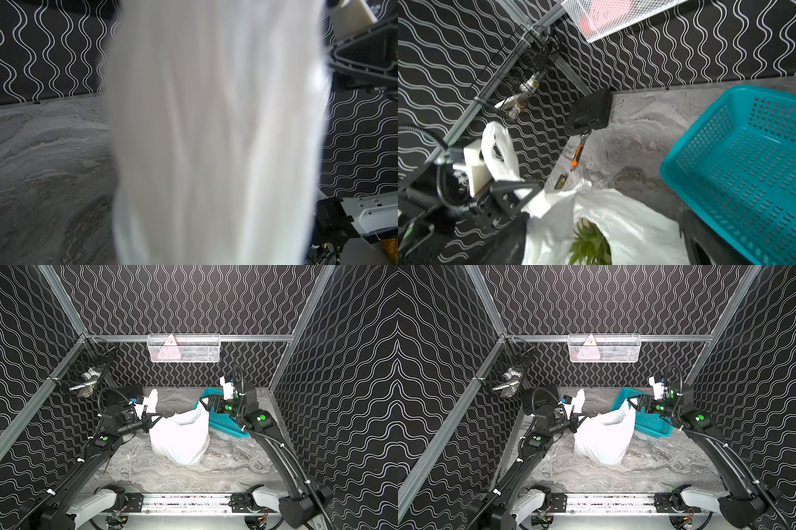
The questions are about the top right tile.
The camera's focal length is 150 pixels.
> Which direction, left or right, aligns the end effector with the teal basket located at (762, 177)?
Right.
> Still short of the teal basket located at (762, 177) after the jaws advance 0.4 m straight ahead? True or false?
False.
